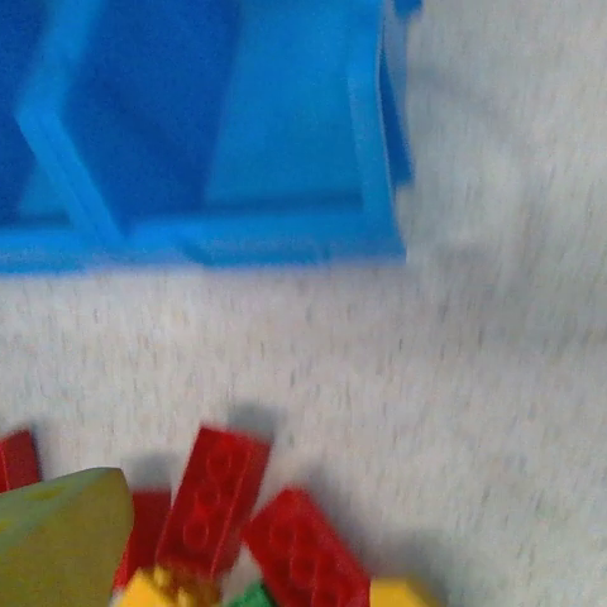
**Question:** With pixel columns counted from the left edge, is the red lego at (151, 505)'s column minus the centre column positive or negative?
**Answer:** Negative.

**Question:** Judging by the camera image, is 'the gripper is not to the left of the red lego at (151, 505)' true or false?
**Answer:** True.

